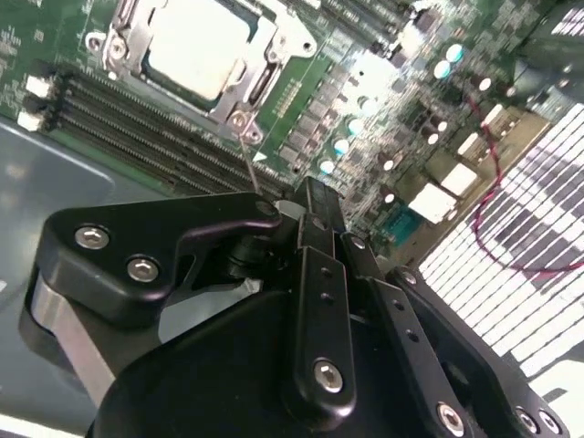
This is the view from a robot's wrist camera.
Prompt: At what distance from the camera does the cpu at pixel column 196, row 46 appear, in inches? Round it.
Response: Approx. 7 inches

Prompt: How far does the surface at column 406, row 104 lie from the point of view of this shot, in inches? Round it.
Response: Approx. 8 inches

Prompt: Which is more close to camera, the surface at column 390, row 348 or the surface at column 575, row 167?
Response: The surface at column 390, row 348

